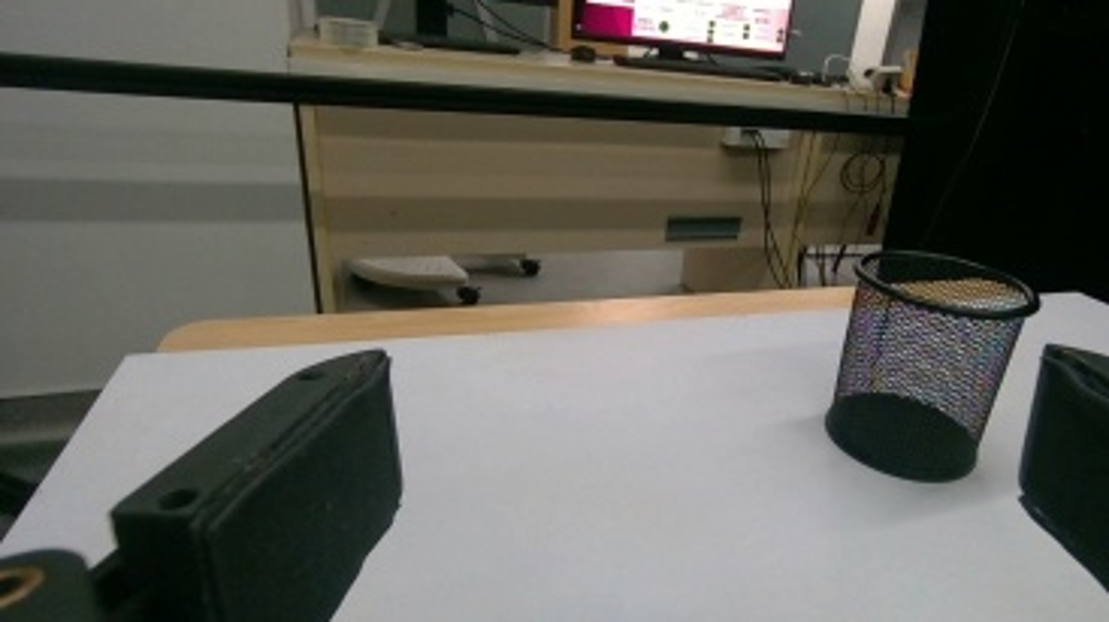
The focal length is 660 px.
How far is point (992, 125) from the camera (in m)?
1.330
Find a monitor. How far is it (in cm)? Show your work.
Location: (678, 10)
Endpoints: (572, 15), (790, 15)
Size in the image = 790 - 572 = 218 px
Actual size ~ 59.3 cm
Depth = focal length * actual size / size in the image = 660 * 59.3 / 218 = 179.5 cm
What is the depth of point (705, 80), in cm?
144.3
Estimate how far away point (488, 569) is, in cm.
25.6
